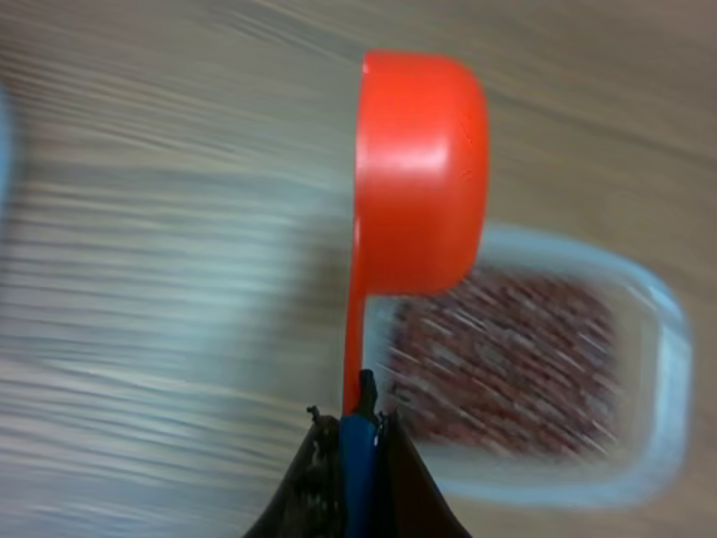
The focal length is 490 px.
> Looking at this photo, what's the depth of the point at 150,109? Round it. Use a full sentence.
The camera is separated from the point at 150,109 by 11 in.
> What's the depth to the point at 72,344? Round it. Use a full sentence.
Seen from the camera, the point at 72,344 lies at a depth of 10 in.
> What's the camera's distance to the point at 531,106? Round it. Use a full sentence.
By my estimate, the point at 531,106 is 12 in from the camera.
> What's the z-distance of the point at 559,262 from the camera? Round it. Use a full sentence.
Along the camera's viewing axis, the point at 559,262 is 11 in out.
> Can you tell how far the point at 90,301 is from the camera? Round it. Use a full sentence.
The depth of the point at 90,301 is 10 in.
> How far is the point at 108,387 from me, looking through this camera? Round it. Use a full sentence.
Looking through the camera, the point at 108,387 is about 10 in away.
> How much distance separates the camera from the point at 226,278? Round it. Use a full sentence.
The point at 226,278 sits 11 in from the camera.
